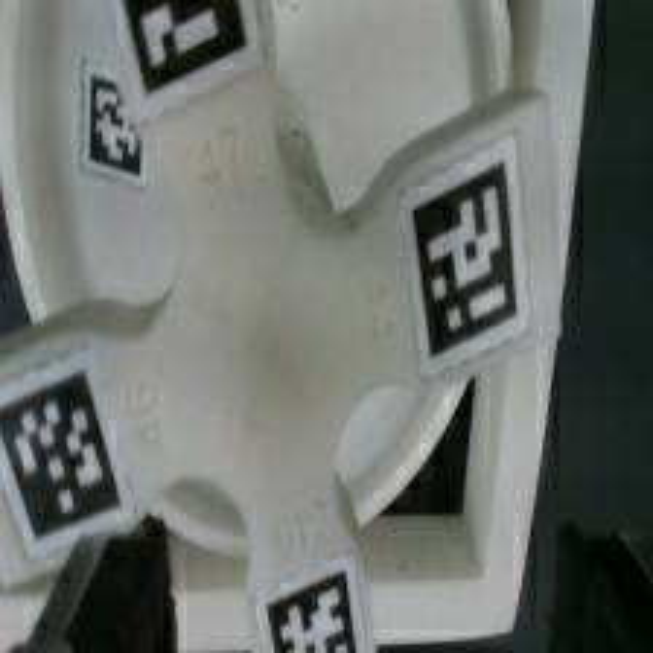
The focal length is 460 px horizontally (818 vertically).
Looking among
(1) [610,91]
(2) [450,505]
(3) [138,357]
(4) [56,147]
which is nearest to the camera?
(3) [138,357]

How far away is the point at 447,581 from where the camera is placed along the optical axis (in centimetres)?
22.0

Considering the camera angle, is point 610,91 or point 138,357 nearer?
point 138,357

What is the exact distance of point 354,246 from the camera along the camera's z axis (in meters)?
0.09

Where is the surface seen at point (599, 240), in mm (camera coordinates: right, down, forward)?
(129, -22, 223)

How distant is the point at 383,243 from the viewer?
95mm

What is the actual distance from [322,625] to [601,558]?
0.07 metres

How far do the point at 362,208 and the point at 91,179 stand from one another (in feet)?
0.46

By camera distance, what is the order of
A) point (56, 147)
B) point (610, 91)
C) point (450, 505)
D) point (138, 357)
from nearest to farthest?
point (138, 357) → point (56, 147) → point (610, 91) → point (450, 505)

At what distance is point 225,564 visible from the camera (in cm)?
21.6

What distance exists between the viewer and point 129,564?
2.82 inches

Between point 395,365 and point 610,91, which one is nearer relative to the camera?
point 395,365

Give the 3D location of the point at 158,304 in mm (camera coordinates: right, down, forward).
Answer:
(-36, -2, 95)

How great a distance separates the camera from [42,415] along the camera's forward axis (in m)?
0.10

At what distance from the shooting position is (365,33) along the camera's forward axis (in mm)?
190

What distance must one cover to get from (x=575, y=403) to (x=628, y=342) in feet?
0.10

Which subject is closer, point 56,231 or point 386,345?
point 386,345

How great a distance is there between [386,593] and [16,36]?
197 mm

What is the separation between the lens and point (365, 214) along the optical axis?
3.72 inches

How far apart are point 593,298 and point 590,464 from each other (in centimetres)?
5.5

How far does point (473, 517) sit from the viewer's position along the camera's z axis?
0.23 meters

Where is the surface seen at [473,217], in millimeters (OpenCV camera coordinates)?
(30, -12, 96)

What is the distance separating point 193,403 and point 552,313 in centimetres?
7.9
